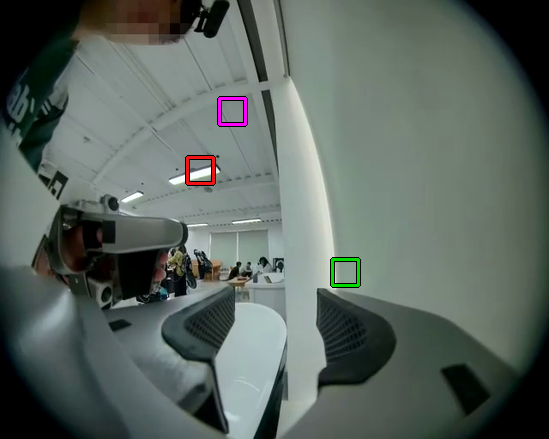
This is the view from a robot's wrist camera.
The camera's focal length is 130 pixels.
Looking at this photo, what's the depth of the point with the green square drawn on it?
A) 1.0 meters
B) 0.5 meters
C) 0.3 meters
C) 0.3 meters
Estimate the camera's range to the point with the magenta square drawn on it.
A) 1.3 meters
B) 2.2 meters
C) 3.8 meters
A) 1.3 meters
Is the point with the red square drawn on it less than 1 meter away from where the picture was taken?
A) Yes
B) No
B) No
